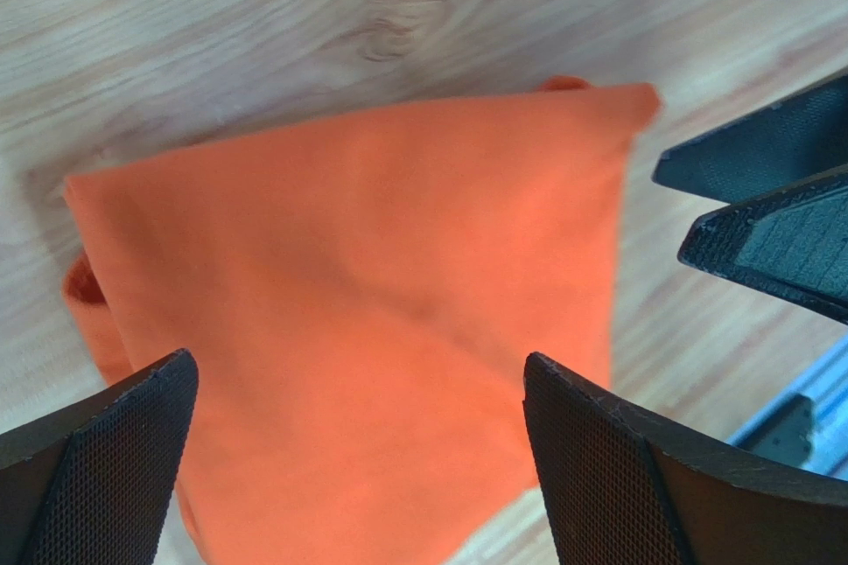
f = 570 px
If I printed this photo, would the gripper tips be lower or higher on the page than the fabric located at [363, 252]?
Lower.
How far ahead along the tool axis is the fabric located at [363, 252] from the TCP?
~0.060 m.
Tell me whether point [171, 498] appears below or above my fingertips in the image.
Below.
